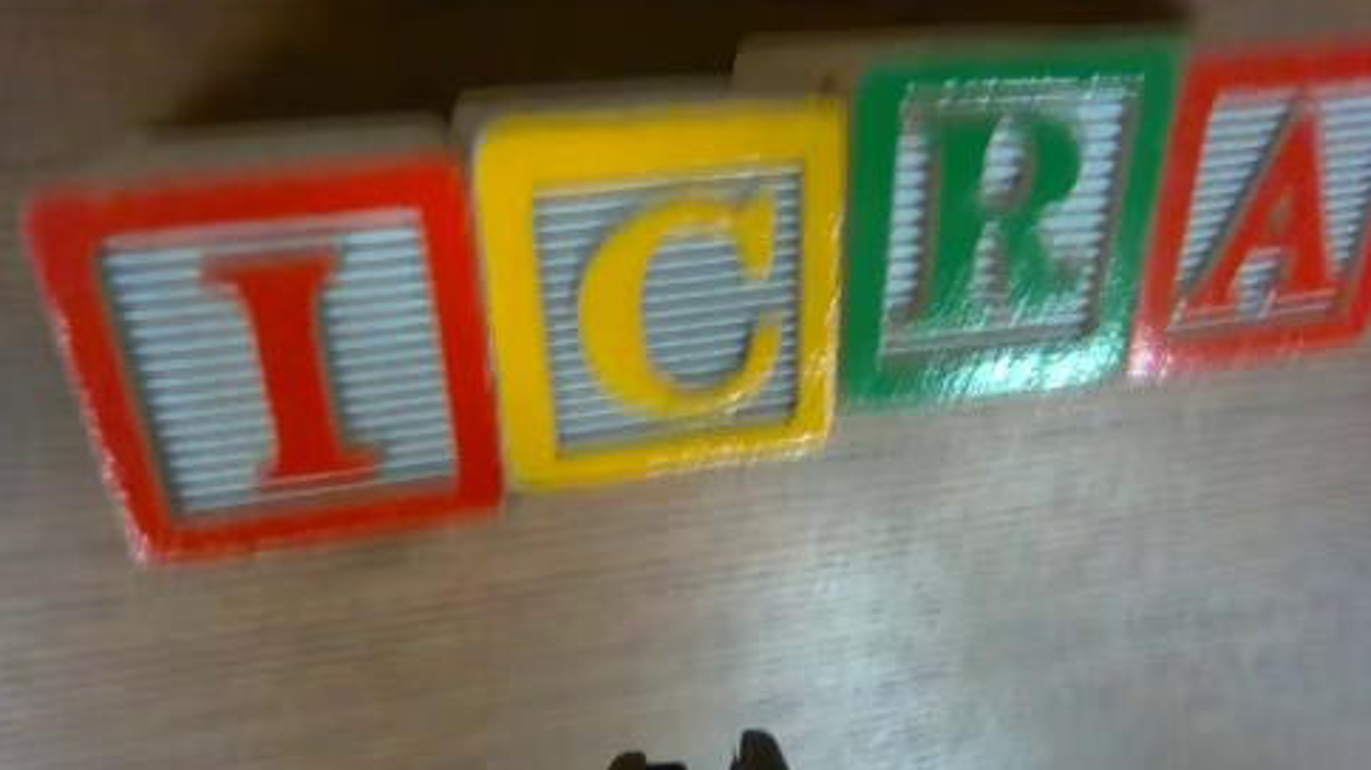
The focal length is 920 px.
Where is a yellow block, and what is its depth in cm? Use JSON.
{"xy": [672, 148], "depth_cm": 7.2}
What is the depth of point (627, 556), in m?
0.12
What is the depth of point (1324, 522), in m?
0.15
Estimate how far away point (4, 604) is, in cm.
10.3
